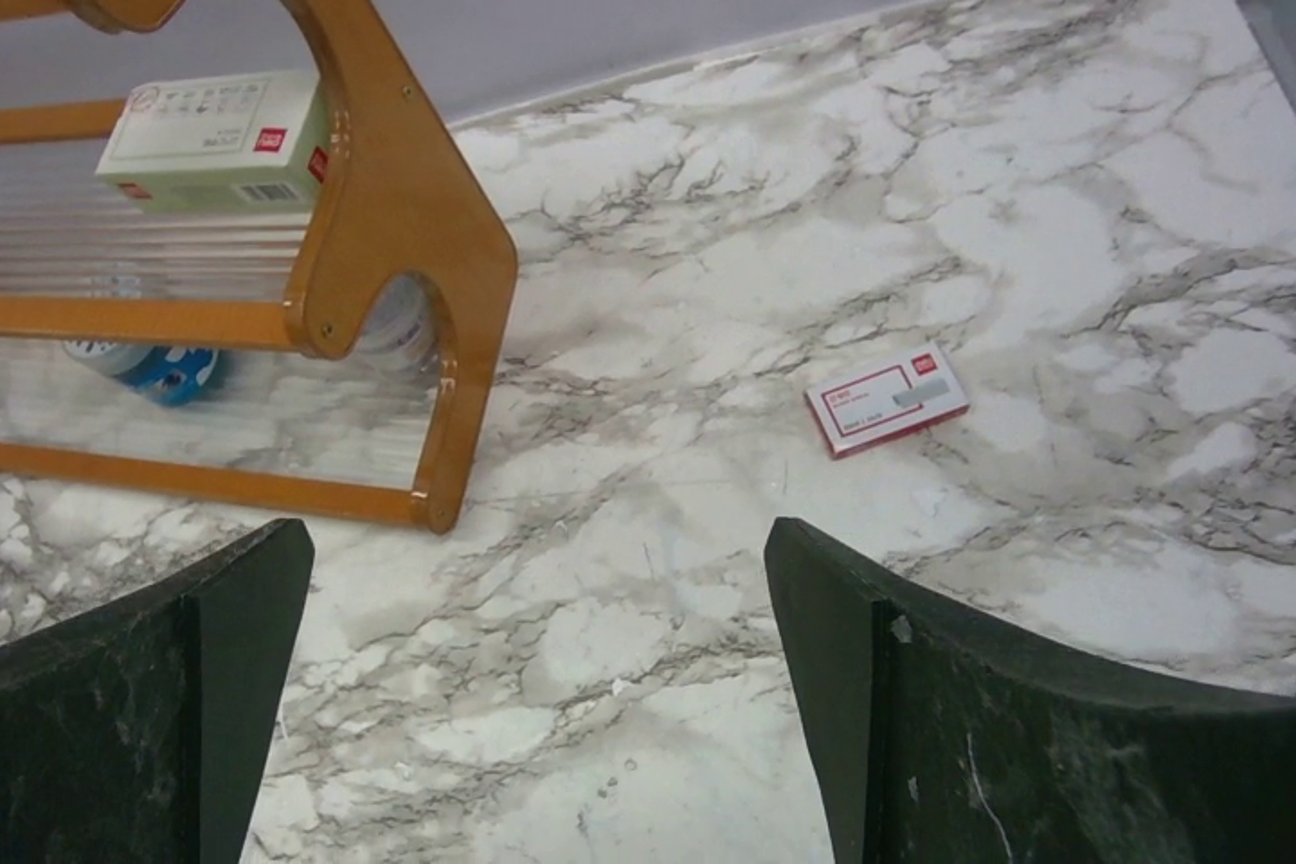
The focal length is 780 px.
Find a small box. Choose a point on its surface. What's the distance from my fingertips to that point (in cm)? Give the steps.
Where the fingertips would meet: at (540, 536), depth ≈ 14.9 cm
Small box: at (899, 395), depth ≈ 39.3 cm
Ahead = object depth - fingertip depth = 39.3 - 14.9 = 24.4 cm
Right of the fingertips ≈ 17.3 cm
Down from the fingertips ≈ -4.0 cm
Distance = √(ahead² + right² + down²) = √(24.4² + 17.3² + (-4.0)²) = 30.2 cm
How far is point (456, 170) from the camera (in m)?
0.413
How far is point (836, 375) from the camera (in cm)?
41.8
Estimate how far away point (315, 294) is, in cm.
31.7
